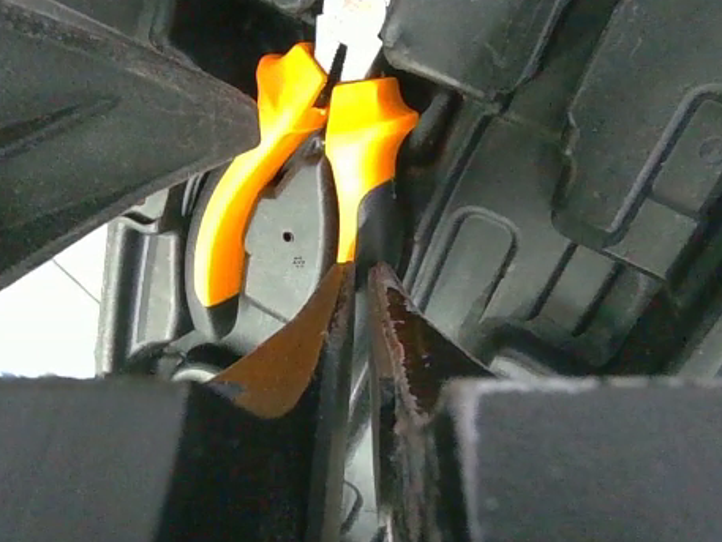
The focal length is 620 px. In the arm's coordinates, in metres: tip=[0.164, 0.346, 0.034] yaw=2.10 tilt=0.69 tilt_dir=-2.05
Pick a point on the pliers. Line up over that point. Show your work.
Pliers: at (364, 120)
Spot straight below the gripper: (365, 271)
Gap right in the image ≈ 0.000 m
Gap up in the image ≈ 0.037 m
Image right, in the arm's axes = (cos(yaw), sin(yaw)) = (cos(2.10), sin(2.10)) = (-0.505, 0.863)
Image up, in the arm's axes = (-sin(yaw), cos(yaw)) = (-0.863, -0.505)
Move = gap right · image right + gap up · image up = 0.000 · (-0.505, 0.863) + 0.037 · (-0.863, -0.505) = (-0.032, -0.019) m
Target = tip + move = (0.164, 0.346) + (-0.032, -0.019) = (0.132, 0.327) m
Length of the move = √((-0.032)² + (-0.019)²) = 0.037 m
Lined up before moving (within 0.02 m)? 0.037 ≥ 0.02, so no
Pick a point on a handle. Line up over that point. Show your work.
Handle: at (289, 79)
Spot straight below the gripper: (365, 271)
Gap right in the image ≈ -0.019 m
Gap up in the image ≈ 0.046 m
Image right, in the arm's axes = (cos(yaw), sin(yaw)) = (cos(2.10), sin(2.10)) = (-0.505, 0.863)
Image up, in the arm's axes = (-sin(yaw), cos(yaw)) = (-0.863, -0.505)
Move = gap right · image right + gap up · image up = -0.019 · (-0.505, 0.863) + 0.046 · (-0.863, -0.505) = (-0.030, -0.040) m
Target = tip + move = (0.164, 0.346) + (-0.030, -0.040) = (0.134, 0.306) m
Length of the move = √((-0.030)² + (-0.040)²) = 0.050 m
Lined up before moving (within 0.02 m)? 0.050 ≥ 0.02, so no
